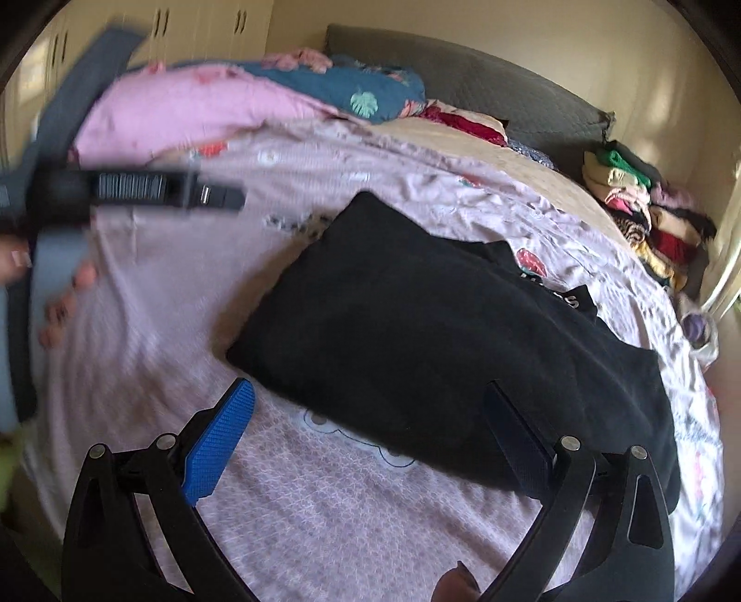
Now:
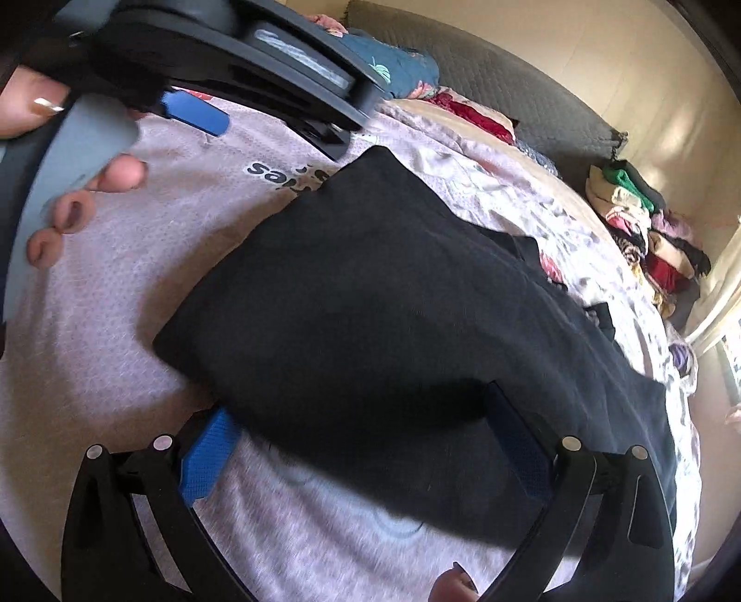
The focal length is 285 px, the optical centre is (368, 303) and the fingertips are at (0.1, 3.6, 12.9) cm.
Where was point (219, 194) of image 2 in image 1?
[249, 246]
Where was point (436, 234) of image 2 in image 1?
[417, 257]
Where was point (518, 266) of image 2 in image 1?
[489, 271]
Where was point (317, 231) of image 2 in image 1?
[326, 271]
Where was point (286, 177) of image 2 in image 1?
[298, 225]
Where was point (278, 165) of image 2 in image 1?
[289, 215]
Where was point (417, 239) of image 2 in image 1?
[402, 265]
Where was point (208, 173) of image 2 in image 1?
[236, 229]
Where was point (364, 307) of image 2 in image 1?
[369, 326]
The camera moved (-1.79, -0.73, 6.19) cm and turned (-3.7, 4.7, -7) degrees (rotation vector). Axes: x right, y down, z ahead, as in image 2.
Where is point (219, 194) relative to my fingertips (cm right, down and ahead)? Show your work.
Same point in image 1: (249, 246)
Lens distortion: too large to triangulate
Depth by eye ≈ 16.2 cm
Right of the camera ≈ -9.9 cm
Down from the camera ≈ -7.3 cm
From the fingertips = (right, down, depth) - fingertips = (-9.9, -7.3, 16.2) - (0.1, 3.6, 12.9) = (-10.0, -10.9, 3.3) cm
Would the fingertips close on that exact spot? no
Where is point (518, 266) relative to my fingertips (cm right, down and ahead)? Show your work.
Same point in image 1: (489, 271)
Lens distortion: too large to triangulate
Depth by eye ≈ 19.0 cm
Right of the camera ≈ 11.2 cm
Down from the camera ≈ -2.8 cm
From the fingertips = (right, down, depth) - fingertips = (11.2, -2.8, 19.0) - (0.1, 3.6, 12.9) = (11.1, -6.4, 6.1) cm
Would the fingertips close on that exact spot? no
